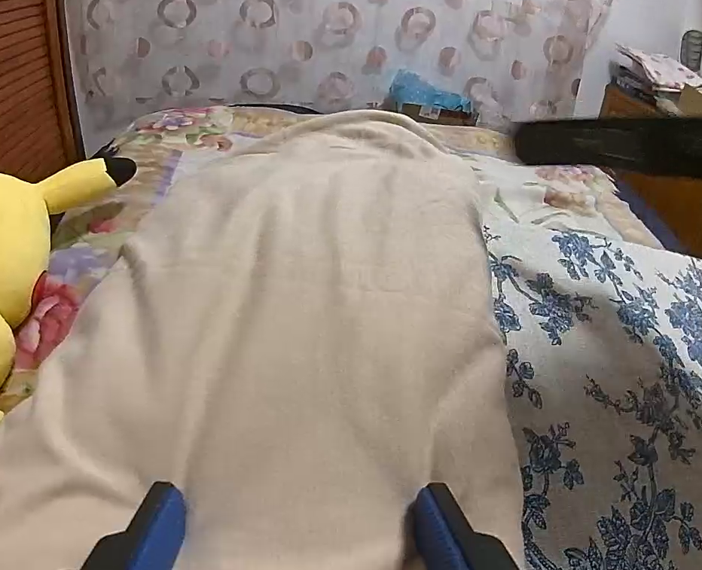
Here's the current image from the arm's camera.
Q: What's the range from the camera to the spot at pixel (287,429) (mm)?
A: 110
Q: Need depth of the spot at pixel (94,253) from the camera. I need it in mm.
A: 526
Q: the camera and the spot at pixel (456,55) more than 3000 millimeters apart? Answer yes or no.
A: No
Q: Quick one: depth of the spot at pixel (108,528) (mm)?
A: 85
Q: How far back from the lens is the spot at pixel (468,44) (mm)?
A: 1725
